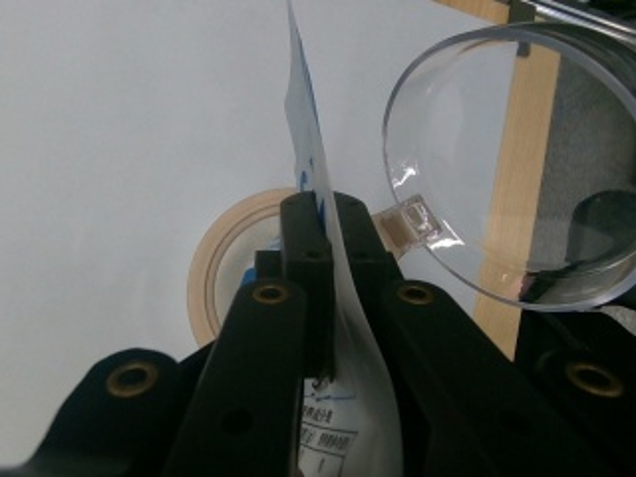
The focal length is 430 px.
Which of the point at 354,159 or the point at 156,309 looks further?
the point at 354,159

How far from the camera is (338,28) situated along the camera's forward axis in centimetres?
28.7

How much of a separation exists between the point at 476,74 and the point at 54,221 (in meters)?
0.285

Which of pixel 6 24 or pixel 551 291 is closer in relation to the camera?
pixel 551 291

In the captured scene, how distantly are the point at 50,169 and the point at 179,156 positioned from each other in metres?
0.072

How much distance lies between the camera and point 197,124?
25.6 cm

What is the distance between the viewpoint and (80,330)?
224 mm

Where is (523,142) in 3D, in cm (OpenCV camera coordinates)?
(14.8, -7.0, 32.1)

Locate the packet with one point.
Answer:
(350, 398)

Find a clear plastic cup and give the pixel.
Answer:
(547, 161)

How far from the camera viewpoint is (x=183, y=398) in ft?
0.199

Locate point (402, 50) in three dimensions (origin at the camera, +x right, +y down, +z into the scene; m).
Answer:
(0.056, -0.127, 0.295)

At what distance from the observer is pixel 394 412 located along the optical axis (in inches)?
2.72

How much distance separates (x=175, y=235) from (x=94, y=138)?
0.075 metres

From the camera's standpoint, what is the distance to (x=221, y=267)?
0.157 meters

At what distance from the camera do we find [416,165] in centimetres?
14.7

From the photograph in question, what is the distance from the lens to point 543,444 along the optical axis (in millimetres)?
50

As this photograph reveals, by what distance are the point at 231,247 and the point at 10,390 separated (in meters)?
0.158

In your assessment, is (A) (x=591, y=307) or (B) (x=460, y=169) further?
(B) (x=460, y=169)
